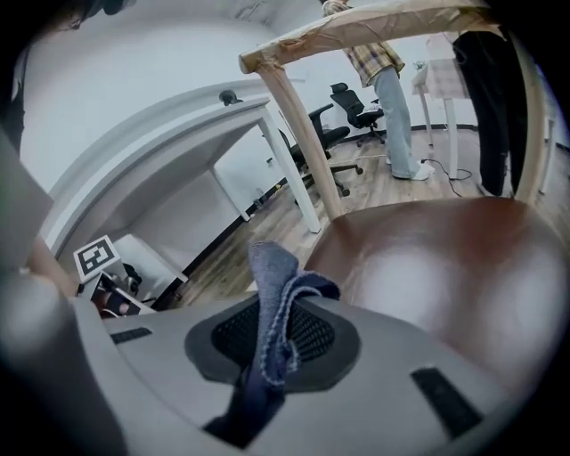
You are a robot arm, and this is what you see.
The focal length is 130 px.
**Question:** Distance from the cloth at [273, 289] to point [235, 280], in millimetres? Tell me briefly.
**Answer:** A straight line from point [235, 280] to the cloth at [273, 289] would be 857 millimetres long.

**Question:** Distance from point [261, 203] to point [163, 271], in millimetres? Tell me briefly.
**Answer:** A straight line from point [163, 271] to point [261, 203] would be 1259 millimetres long.

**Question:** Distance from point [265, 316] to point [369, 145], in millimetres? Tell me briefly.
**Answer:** A straight line from point [369, 145] to point [265, 316] would be 2388 millimetres long.

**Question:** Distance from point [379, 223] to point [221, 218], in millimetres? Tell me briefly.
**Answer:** A straight line from point [221, 218] to point [379, 223] would be 1388 millimetres long.

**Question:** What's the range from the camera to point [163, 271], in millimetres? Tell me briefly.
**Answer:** The estimated depth of point [163, 271] from the camera is 981 millimetres.

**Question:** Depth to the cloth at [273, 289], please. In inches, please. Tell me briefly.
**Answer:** From the lens, the cloth at [273, 289] is about 3.3 inches away.

